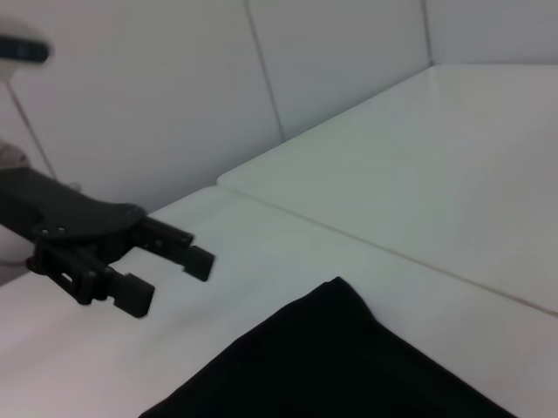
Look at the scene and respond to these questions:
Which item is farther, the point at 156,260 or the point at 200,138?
the point at 200,138

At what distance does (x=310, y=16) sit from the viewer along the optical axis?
37.75 inches

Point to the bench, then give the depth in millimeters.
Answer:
(418, 174), 713 millimeters

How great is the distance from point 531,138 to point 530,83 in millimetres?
235

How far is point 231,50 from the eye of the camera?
2.952 ft

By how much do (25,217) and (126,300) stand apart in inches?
4.20

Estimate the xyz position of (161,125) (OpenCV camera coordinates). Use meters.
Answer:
(-0.203, -0.141, 0.877)

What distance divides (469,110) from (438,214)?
34.0 cm

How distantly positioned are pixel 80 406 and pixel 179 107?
533 mm

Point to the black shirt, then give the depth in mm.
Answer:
(340, 367), 438 mm

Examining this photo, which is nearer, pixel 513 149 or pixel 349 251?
pixel 349 251

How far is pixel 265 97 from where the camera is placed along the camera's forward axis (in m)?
0.962

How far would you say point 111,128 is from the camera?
83.6 cm

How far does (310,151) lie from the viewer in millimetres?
902

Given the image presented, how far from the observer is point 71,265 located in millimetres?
390

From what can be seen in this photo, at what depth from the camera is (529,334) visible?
1.370ft

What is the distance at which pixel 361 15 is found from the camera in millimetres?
1014

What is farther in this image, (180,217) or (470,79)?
(470,79)

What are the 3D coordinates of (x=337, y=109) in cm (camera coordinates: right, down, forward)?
(10.7, -20.3, 105.7)
